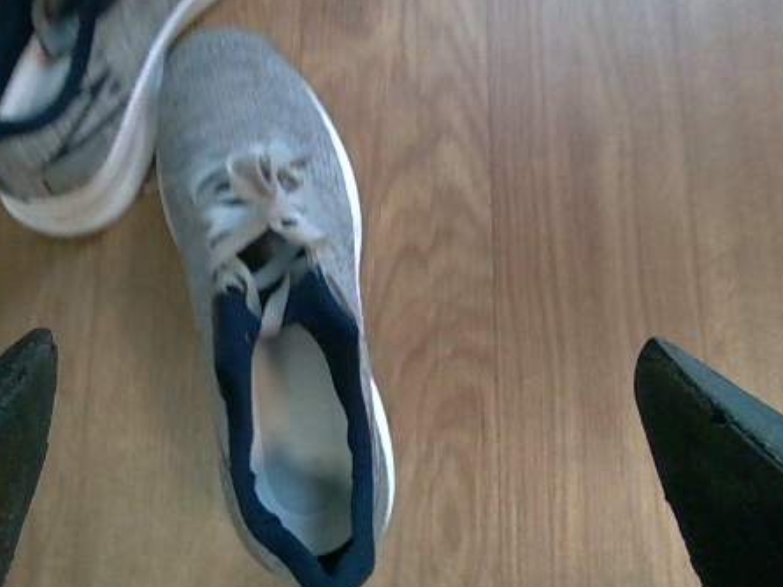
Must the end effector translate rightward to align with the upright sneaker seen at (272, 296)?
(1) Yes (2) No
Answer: (2)
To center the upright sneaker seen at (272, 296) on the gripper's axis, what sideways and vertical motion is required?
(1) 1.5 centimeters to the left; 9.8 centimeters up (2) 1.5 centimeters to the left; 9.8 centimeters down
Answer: (2)
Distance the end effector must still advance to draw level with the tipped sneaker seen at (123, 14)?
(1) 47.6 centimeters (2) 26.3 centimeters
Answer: (2)
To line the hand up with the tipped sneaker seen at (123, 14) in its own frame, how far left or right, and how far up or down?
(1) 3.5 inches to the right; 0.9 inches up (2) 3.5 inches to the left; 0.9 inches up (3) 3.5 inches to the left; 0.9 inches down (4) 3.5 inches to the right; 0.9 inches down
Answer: (3)
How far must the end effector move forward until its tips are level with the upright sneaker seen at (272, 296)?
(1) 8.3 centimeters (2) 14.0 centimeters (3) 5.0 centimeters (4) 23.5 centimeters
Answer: (2)
